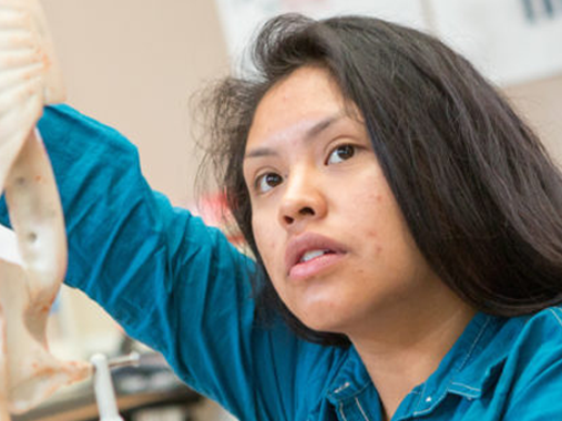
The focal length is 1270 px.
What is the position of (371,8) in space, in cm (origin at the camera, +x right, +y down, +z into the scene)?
(27, -60, 381)

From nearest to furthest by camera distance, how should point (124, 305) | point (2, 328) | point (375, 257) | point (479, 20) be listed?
point (2, 328)
point (375, 257)
point (124, 305)
point (479, 20)

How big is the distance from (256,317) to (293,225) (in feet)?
0.74

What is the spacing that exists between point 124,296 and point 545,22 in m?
2.98

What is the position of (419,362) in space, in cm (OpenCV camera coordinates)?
(13, 14, 118)

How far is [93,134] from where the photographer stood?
1246 millimetres

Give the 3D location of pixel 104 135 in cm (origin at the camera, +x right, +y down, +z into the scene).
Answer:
(-17, -7, 125)

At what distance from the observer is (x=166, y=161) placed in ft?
11.8

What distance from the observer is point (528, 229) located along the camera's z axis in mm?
1106

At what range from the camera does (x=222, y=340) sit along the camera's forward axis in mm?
1324

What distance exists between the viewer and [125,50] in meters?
3.61

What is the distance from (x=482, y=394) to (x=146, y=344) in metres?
0.42

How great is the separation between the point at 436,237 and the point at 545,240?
95 mm

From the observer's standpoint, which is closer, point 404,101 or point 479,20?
point 404,101

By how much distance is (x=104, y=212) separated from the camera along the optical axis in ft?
4.08

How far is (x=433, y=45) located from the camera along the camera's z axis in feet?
3.85

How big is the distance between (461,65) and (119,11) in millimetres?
2560

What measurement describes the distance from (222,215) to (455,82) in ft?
1.20

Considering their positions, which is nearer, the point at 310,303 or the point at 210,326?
the point at 310,303

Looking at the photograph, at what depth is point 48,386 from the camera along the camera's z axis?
0.86 meters

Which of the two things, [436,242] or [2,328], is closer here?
[2,328]

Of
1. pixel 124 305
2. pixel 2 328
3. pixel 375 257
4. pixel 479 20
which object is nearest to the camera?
pixel 2 328

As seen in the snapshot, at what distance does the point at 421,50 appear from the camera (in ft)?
3.82
